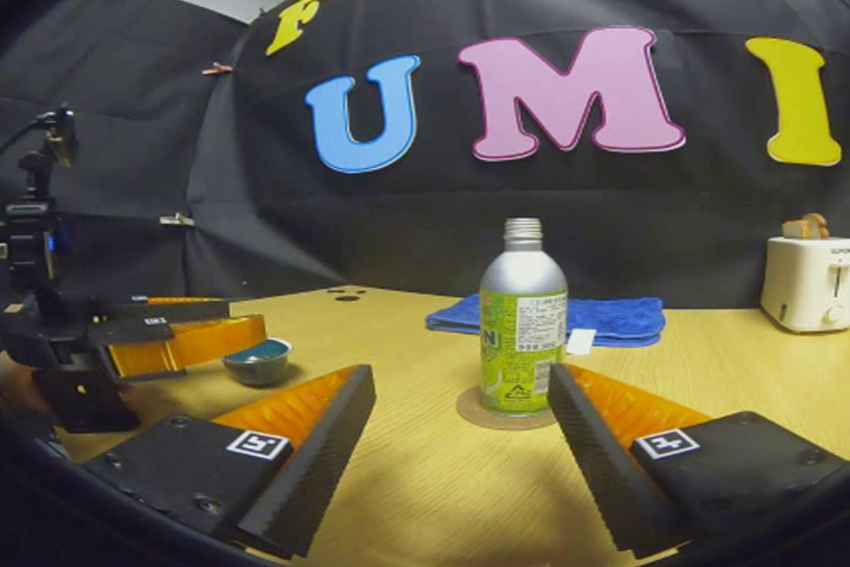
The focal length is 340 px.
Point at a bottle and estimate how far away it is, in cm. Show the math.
Position in the image: (521, 333)
Endpoints: (479, 318), (567, 318)
Size in pixels = 567 - 479 = 88 px
True size ~ 6.3 cm
Distance = focal length * true size / size in pixels = 340 * 6.3 / 88 = 24.3 cm
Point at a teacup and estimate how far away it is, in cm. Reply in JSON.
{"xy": [257, 363], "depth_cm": 27.0}
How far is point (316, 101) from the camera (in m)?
0.659
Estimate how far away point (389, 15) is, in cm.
56.2
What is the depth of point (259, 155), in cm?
65.8
